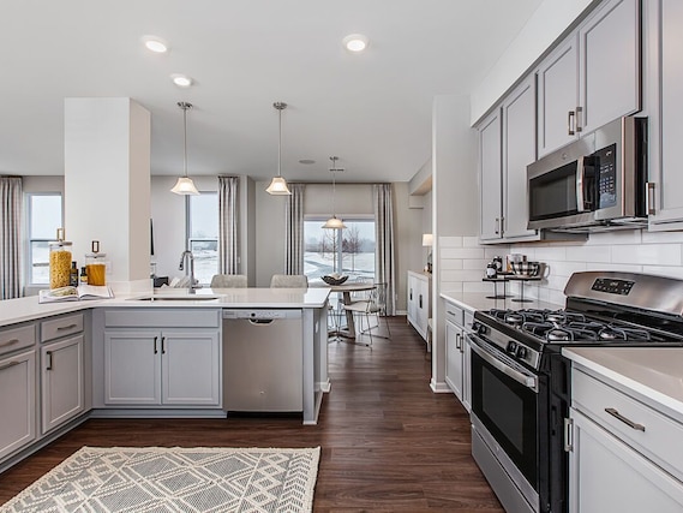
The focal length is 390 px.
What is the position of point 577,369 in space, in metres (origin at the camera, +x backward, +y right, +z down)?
(-1.36, 0.83, 0.39)

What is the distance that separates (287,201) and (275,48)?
489 cm

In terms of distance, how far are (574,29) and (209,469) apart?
298 centimetres

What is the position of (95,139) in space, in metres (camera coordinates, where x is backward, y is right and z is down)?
(-3.37, -2.11, -1.00)

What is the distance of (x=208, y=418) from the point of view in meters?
2.86

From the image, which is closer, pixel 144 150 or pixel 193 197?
pixel 144 150

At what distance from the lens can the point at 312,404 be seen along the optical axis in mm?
2754

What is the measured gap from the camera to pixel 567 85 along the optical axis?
201cm

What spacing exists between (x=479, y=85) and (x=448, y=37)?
2.58ft

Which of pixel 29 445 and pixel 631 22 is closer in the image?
pixel 631 22

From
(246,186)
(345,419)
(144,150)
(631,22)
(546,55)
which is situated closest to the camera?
(631,22)

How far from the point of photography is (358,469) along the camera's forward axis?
85.5 inches

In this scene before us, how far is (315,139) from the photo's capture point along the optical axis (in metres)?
4.81

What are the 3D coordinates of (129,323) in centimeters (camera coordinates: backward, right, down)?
(-282, -152, 48)

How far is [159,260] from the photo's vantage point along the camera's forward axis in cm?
725

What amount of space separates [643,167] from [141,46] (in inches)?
115

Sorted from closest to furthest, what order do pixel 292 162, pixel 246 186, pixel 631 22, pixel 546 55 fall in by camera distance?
pixel 631 22 < pixel 546 55 < pixel 292 162 < pixel 246 186

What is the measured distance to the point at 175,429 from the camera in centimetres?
269

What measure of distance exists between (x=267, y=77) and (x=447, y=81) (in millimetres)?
1440

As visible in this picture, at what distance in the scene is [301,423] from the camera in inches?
109

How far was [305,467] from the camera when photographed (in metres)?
2.16

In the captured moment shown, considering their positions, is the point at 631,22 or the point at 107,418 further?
the point at 107,418

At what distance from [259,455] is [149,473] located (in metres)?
0.59
